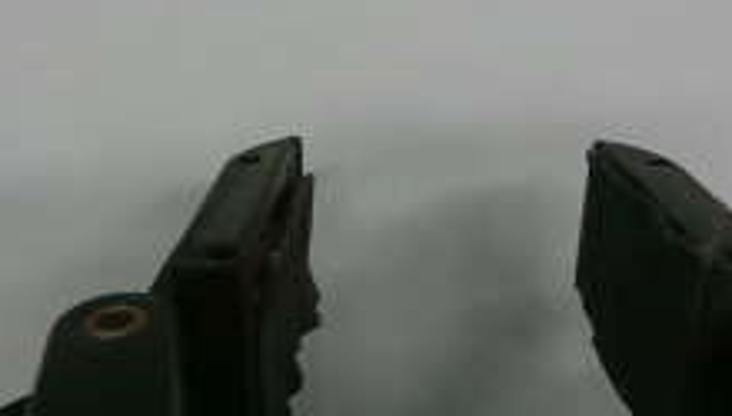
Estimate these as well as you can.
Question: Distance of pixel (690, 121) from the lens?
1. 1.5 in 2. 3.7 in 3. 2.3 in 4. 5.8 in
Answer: 4

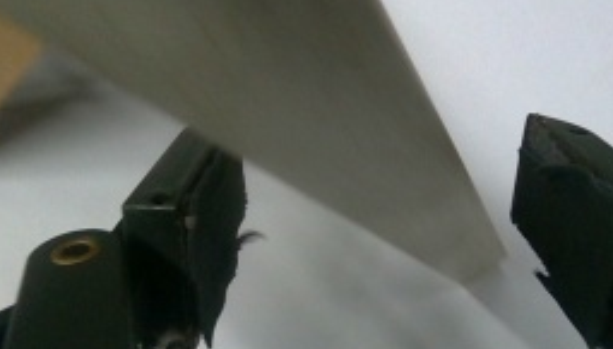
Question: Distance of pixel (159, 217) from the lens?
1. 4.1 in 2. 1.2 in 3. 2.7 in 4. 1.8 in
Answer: 3

